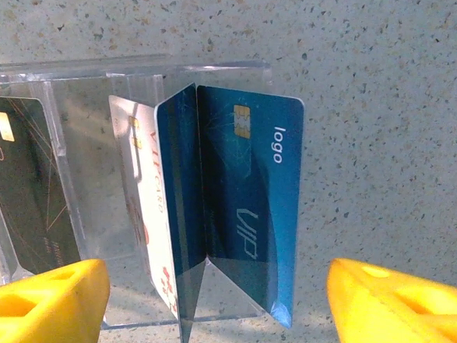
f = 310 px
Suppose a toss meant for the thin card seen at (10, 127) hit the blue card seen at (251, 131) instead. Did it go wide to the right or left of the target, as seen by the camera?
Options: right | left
right
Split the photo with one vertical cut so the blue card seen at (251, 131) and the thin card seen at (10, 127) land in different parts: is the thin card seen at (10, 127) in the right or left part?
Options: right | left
left
